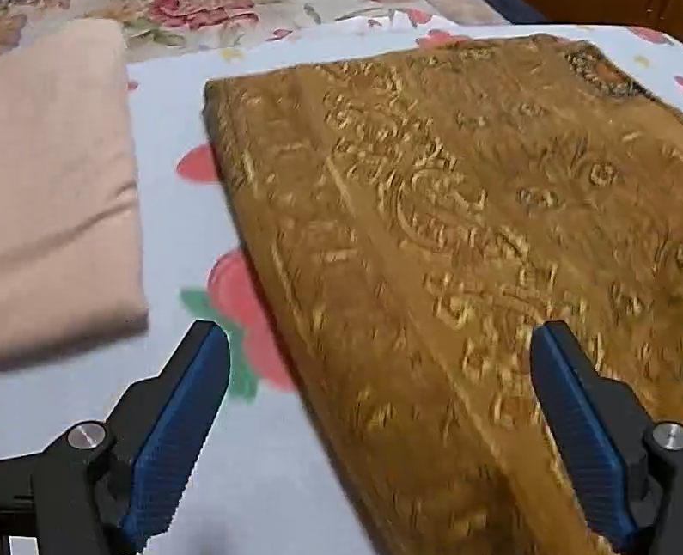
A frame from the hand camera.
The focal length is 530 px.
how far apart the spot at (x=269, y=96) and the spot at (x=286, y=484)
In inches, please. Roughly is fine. 8 inches.
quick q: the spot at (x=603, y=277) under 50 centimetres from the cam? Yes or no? Yes.
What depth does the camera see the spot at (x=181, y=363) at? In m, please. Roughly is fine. 0.10 metres.
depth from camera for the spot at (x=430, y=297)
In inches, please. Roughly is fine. 8 inches.
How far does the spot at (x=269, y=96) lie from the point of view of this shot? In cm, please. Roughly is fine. 29 centimetres.
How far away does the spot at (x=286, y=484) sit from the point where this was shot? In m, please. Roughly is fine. 0.17 metres.
